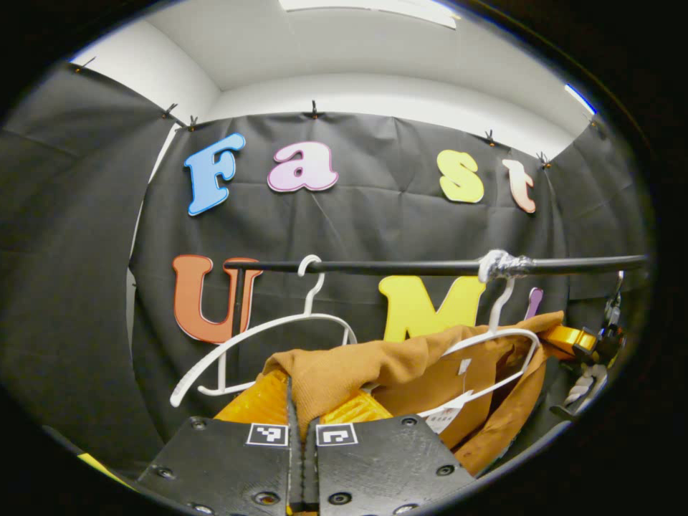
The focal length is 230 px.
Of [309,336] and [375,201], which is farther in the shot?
[375,201]

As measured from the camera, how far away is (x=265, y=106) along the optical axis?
0.934 meters

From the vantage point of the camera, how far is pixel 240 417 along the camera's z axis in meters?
0.066

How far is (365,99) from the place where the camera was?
831mm

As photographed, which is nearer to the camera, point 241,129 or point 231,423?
point 231,423

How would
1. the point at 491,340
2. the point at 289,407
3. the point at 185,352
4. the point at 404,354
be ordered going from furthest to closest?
the point at 185,352
the point at 491,340
the point at 404,354
the point at 289,407

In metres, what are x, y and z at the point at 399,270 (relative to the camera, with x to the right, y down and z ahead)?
(0.057, 0.014, 0.228)

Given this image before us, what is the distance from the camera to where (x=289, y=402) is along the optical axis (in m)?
0.085

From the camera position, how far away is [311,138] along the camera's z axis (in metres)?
0.675

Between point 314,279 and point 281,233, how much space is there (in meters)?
0.172

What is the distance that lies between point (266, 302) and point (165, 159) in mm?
709

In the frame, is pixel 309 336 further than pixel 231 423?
Yes

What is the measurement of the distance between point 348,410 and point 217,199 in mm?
705

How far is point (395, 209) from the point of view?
2.097 ft

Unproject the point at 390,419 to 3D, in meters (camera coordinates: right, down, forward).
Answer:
(0.021, 0.069, 0.066)

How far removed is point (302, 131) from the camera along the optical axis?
2.230 ft

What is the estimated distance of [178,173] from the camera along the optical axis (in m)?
0.598

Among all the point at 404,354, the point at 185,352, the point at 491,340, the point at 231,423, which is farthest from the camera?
the point at 185,352

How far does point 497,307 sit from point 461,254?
0.490 metres

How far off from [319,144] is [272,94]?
783 millimetres

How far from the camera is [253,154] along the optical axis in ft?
2.107

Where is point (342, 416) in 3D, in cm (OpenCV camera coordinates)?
(0.3, 7.7, 7.8)

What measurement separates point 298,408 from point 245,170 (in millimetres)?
732
